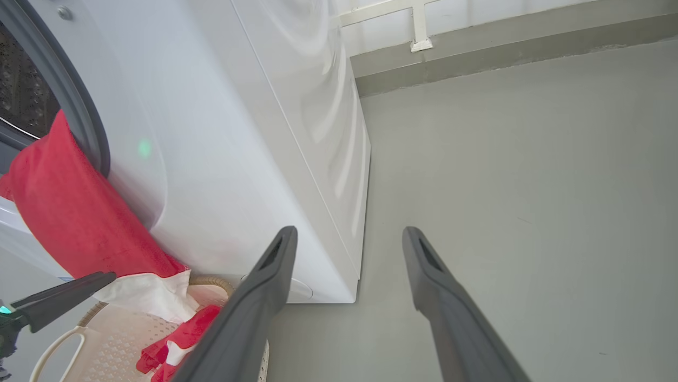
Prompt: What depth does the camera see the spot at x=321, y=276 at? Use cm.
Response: 34.1cm

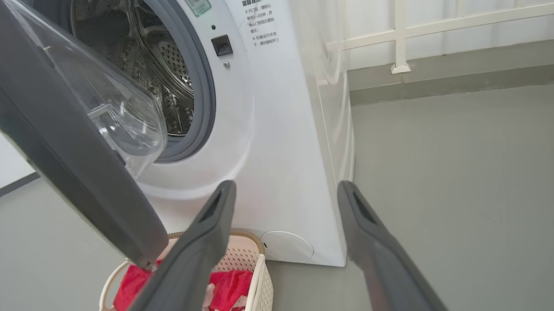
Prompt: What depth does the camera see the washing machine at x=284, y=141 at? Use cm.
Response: 34.5cm

